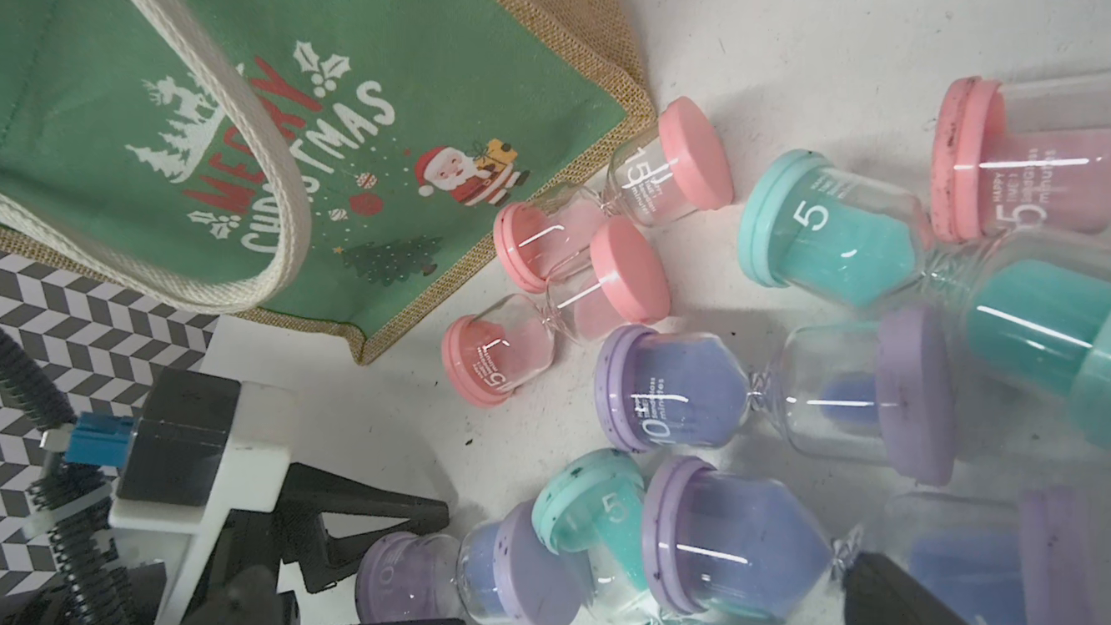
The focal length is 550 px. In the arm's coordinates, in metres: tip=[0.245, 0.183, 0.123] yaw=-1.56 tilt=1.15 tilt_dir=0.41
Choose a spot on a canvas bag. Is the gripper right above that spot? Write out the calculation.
Canvas bag: at (271, 37)
Going straight down, the gripper lands at: (737, 612)
Gap right in the image: about -0.095 m
Gap up in the image: about 0.176 m
Image right, in the arm's axes = (cos(yaw), sin(yaw)) = (cos(-1.56), sin(-1.56)) = (0.011, -1.000)
Image up, in the arm's axes = (-sin(yaw), cos(yaw)) = (1.000, 0.011)
Move = gap right * image right + gap up * image up = -0.095 * (0.011, -1.000) + 0.176 * (1.000, 0.011) = (0.175, 0.097) m
Goal = tip + move = (0.245, 0.183) + (0.175, 0.097) = (0.420, 0.280) m
Distance to move = sqrt(0.175^2 + 0.097^2) = 0.200 m
Lined up (within 0.02 m)? 0.200 >= 0.02, so no
